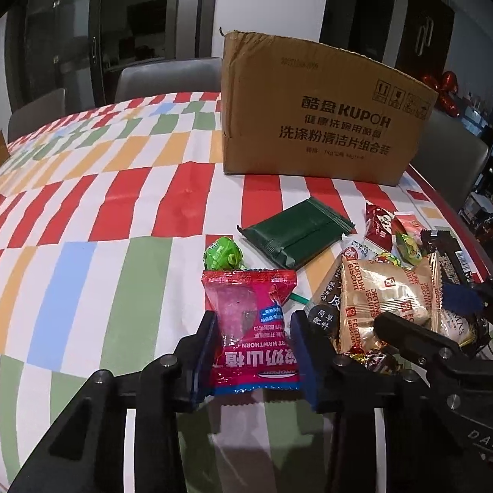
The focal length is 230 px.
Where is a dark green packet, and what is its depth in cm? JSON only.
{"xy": [300, 231], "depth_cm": 17.3}
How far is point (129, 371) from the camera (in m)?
0.106
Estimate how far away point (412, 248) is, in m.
0.165
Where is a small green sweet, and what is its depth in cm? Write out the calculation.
Position in the image: (224, 255)
Opposite edges: (203, 254), (241, 252)
Apparent span = sqrt((241 - 203)^2 + (254 - 252)^2) = 38 px
True span ≈ 2.3 cm
Depth = focal length * true span / apparent span = 230 * 2.3 / 38 = 13.9 cm
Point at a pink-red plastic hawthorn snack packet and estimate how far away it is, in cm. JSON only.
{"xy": [253, 357], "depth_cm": 9.7}
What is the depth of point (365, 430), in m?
0.044
